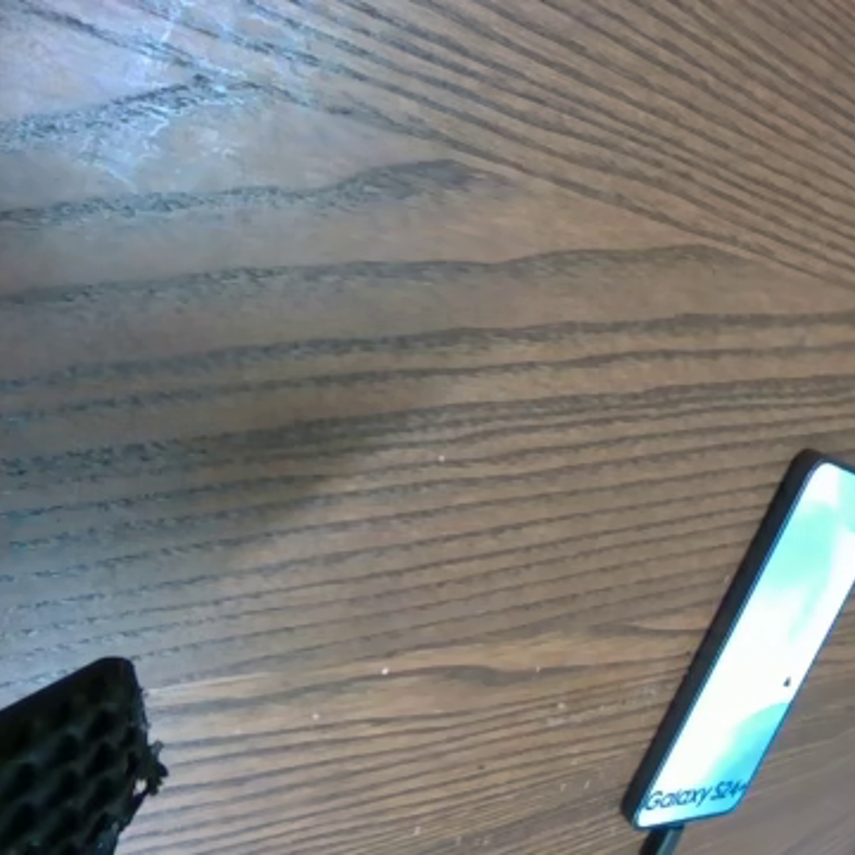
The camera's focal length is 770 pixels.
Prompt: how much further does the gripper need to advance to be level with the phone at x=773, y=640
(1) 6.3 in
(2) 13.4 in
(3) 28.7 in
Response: 1

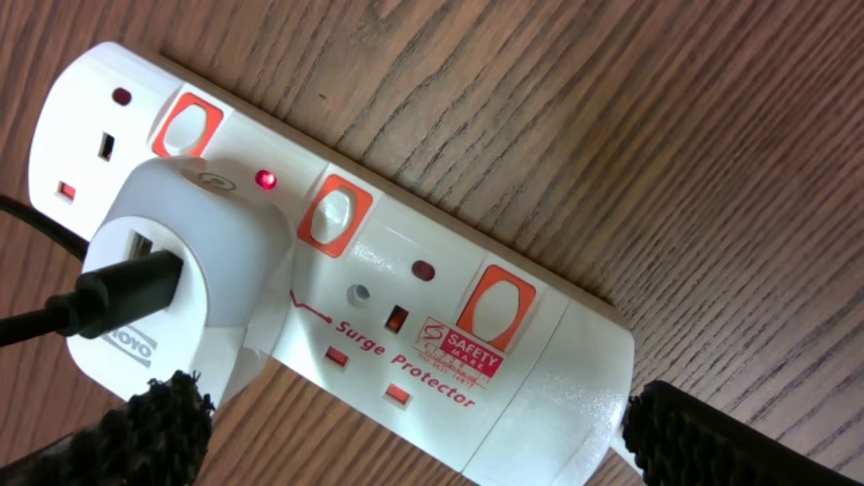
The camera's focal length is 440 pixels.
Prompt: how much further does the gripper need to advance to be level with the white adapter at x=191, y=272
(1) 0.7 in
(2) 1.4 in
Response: 1

